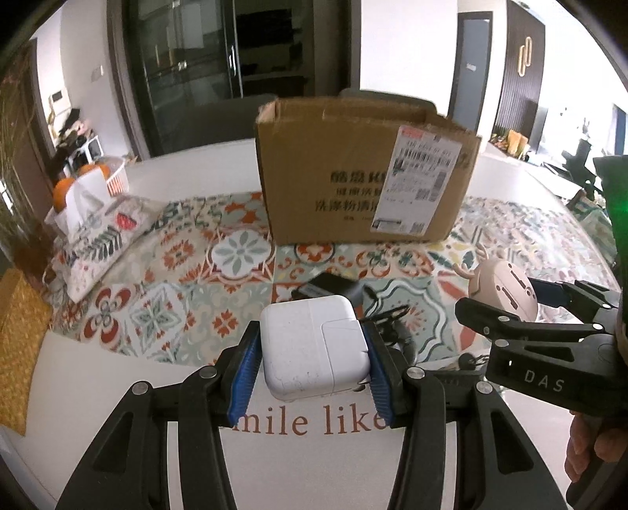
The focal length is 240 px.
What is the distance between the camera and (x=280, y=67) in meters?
2.256

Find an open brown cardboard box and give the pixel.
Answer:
(361, 177)

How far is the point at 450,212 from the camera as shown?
258 mm

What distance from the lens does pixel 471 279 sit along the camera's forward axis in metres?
0.144

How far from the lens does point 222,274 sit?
10.70 inches

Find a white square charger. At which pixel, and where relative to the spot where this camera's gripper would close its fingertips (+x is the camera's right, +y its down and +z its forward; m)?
(314, 347), offset (0.002, -0.001, -0.034)

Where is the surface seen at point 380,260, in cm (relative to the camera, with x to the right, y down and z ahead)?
(8.2, -0.7, 27.9)

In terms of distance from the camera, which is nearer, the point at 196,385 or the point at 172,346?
the point at 196,385

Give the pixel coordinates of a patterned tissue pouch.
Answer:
[98, 239]

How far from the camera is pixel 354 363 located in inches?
3.61

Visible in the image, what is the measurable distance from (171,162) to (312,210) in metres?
0.529

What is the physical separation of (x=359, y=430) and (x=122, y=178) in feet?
2.107

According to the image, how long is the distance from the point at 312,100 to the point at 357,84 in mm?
1163

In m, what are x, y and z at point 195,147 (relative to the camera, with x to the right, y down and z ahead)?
(-0.361, -0.372, 0.625)

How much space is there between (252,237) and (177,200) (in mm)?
209

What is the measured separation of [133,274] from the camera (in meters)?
0.276

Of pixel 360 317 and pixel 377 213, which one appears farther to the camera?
pixel 377 213

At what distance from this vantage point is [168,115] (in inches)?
48.07

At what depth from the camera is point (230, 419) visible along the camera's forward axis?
0.205 ft

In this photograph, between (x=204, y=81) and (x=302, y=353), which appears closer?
(x=302, y=353)
